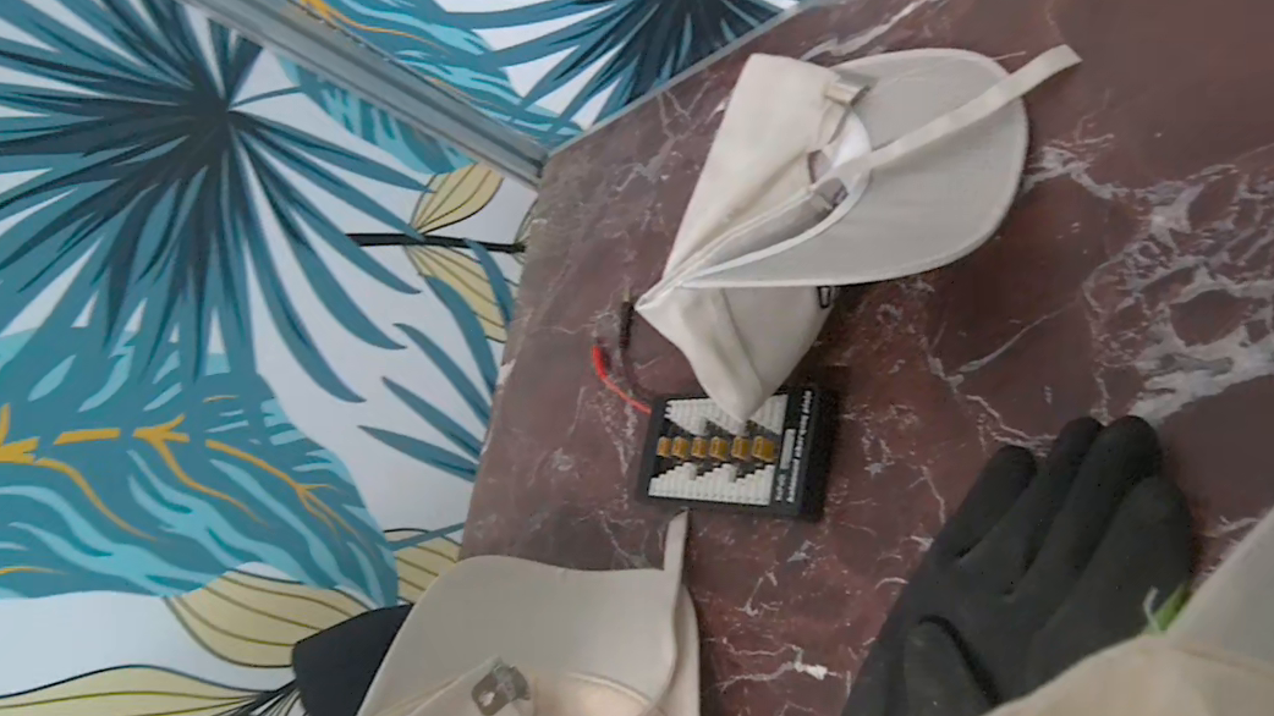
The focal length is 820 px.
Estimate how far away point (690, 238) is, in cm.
48.7
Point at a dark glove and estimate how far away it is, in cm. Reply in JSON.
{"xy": [1012, 582], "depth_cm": 32.9}
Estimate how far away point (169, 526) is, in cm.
64.3
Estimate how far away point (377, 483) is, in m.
0.755
